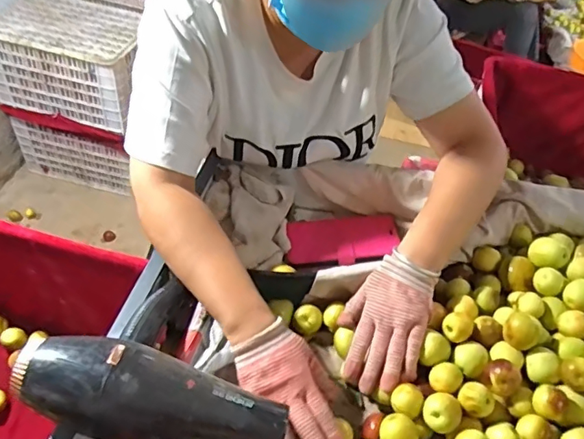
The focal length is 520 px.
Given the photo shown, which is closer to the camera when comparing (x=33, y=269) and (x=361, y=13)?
(x=361, y=13)

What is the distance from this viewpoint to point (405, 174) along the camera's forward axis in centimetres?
76.4

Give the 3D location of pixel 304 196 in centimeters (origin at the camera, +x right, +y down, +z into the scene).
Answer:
(2.0, -3.7, 82.8)

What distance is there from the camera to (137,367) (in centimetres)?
46.3

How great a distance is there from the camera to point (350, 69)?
2.359 feet

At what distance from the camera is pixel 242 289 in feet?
1.964

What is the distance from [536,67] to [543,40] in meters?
1.683

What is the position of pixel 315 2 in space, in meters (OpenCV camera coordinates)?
(0.026, -0.241, 0.573)

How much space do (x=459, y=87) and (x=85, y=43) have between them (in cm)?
130.4

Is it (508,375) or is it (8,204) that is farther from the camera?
(8,204)

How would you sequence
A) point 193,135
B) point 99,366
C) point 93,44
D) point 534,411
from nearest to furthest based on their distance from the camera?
point 99,366 < point 534,411 < point 193,135 < point 93,44

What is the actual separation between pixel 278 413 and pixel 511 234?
1.407 feet

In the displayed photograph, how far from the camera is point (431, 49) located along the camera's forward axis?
71.2 cm

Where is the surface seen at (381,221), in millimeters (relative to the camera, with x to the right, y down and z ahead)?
(141, 3, 812)

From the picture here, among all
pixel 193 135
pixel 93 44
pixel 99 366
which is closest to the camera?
pixel 99 366

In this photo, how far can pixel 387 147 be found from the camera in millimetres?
1305

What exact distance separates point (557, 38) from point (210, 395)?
8.683ft

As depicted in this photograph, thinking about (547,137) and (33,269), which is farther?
(547,137)

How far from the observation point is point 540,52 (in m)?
2.522

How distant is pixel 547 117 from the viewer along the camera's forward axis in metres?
1.144

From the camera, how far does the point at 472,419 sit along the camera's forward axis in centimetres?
55.5

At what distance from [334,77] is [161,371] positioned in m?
0.464

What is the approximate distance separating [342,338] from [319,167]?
0.277m
